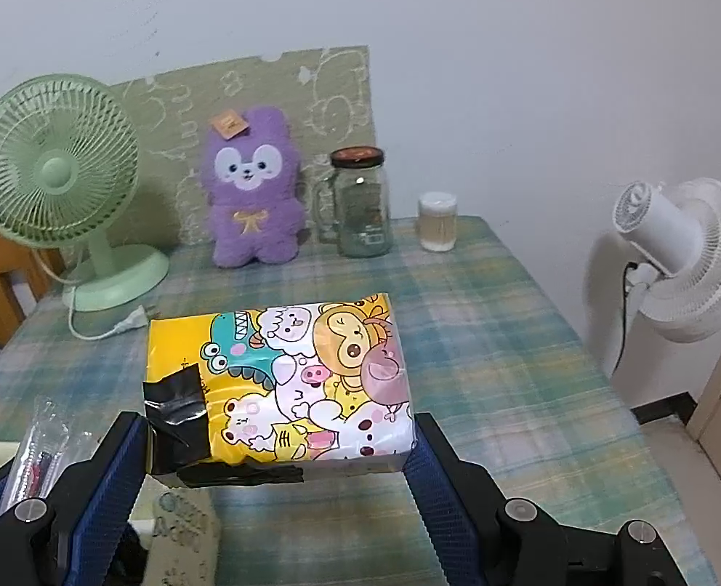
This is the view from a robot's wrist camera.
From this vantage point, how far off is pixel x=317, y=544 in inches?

10.6 inches.

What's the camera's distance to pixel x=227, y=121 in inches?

22.7 inches.

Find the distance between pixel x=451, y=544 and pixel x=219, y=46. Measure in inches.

25.6 inches.

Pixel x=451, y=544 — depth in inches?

3.2 inches.

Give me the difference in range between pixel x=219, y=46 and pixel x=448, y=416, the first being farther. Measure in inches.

7.0 inches.

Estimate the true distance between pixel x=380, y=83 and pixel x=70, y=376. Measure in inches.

22.5 inches.

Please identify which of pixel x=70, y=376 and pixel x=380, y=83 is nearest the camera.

Pixel x=70, y=376.

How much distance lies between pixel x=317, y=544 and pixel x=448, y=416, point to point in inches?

6.1 inches.

